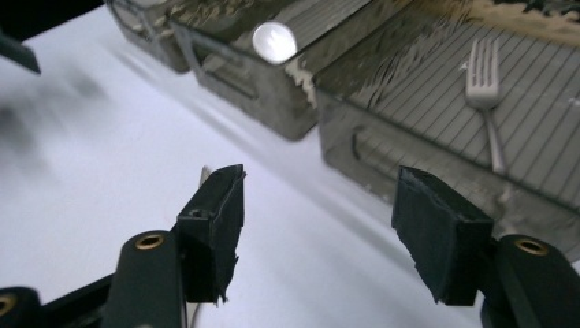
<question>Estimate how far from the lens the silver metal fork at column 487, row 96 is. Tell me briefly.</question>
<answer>It's roughly 24.1 centimeters from the lens.</answer>
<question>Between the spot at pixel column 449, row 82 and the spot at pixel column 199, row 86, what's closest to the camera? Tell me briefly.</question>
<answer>Going with the spot at pixel column 449, row 82.</answer>
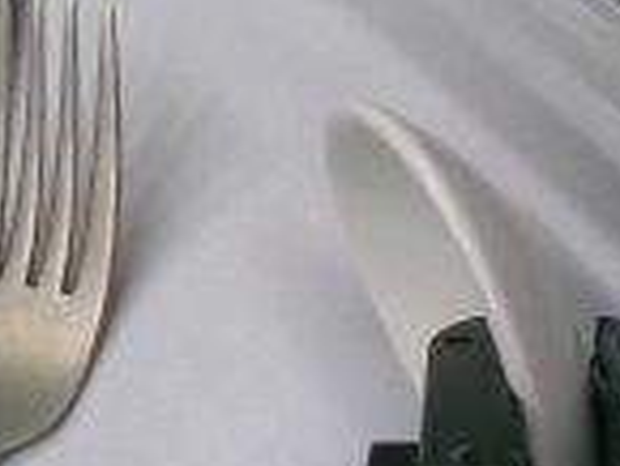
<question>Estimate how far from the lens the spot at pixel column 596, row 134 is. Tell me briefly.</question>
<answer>It's roughly 13.2 centimeters from the lens.</answer>
